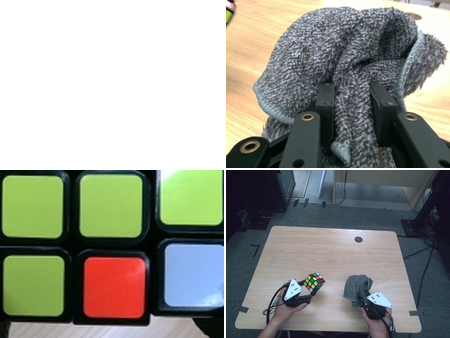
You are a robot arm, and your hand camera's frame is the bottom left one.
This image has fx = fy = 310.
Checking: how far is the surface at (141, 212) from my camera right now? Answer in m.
0.082m
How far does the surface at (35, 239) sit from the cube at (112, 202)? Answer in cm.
2.2cm
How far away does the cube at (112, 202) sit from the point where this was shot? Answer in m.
0.081m
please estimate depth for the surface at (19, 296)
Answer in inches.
3.2in
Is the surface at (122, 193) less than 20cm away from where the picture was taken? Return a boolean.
True
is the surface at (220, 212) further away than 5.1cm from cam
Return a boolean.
True
